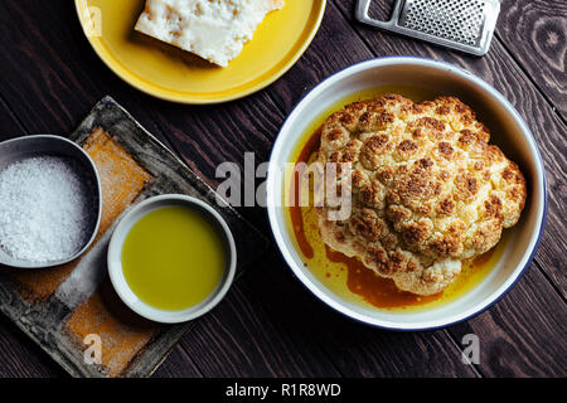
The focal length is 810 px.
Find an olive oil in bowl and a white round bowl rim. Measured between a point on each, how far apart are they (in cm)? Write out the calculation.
Olive oil in bowl: pixel (171, 258), depth ≈ 65.4 cm
White round bowl rim: pixel (538, 184), depth ≈ 61.3 cm
Difference across the image ≈ 28.9 cm
Depth difference = 65.4 - 61.3 = 4.1 cm
Distance = √(difference across the image² + depth difference²) = √(28.9² + 4.1²) = 29.2 cm
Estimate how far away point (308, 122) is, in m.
0.659
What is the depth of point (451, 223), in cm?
58.5
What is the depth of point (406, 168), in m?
0.584
